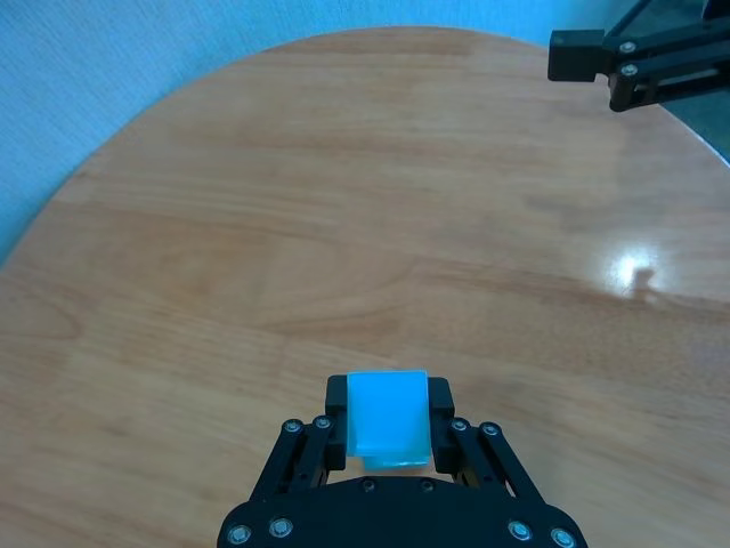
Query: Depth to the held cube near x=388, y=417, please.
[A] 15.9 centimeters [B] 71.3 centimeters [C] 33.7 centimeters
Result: A
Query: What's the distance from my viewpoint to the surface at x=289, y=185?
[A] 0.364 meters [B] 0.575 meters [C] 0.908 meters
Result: A
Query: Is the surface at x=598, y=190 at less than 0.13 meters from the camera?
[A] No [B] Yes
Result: A
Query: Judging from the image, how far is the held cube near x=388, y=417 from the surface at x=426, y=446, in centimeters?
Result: 1.6 centimeters
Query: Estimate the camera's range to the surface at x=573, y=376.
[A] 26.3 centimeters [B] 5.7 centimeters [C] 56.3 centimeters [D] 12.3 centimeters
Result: A
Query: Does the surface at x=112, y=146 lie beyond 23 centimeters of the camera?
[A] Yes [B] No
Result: A
